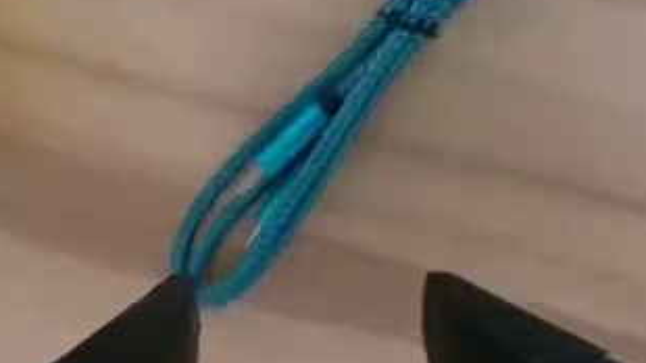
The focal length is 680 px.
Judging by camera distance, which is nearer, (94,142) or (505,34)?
(505,34)

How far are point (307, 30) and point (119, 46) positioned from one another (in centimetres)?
4.6

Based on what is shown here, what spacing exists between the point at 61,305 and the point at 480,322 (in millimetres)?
129

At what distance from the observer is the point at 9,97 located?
166 mm

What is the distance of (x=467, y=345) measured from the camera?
0.091 meters

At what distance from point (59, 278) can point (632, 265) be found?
0.454 feet

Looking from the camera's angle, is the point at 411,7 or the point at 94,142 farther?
the point at 94,142

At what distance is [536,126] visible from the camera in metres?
0.147

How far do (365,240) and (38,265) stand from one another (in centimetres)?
8.8

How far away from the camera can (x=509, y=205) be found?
152mm

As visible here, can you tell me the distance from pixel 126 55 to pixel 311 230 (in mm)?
61

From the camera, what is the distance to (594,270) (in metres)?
0.152

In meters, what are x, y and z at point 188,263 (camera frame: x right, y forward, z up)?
(-0.034, 0.166, -0.020)

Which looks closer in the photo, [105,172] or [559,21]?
[559,21]

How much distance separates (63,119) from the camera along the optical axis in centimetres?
16.5

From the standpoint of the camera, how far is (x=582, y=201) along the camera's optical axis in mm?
149

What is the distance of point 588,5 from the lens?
0.140m

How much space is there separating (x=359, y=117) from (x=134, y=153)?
5.8cm

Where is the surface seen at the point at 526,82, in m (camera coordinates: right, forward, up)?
(0.042, 0.145, 0.021)

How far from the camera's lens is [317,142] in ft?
0.472

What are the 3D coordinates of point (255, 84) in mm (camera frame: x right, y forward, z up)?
(-16, 155, 22)
